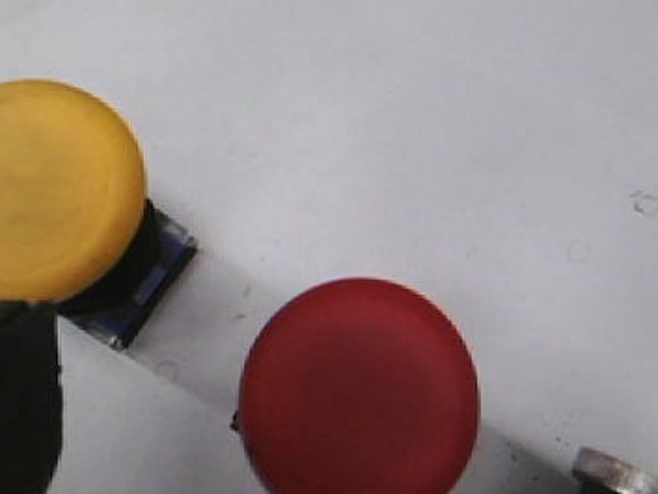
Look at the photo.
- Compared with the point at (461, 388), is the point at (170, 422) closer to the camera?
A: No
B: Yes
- A
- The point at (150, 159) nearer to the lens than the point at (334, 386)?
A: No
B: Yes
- A
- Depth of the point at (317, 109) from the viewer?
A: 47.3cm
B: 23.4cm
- B
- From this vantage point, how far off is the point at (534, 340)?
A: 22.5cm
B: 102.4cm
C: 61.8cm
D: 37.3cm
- A
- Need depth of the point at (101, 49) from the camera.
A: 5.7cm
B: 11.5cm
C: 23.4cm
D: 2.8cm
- C
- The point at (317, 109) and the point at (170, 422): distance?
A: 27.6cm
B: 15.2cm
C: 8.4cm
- C
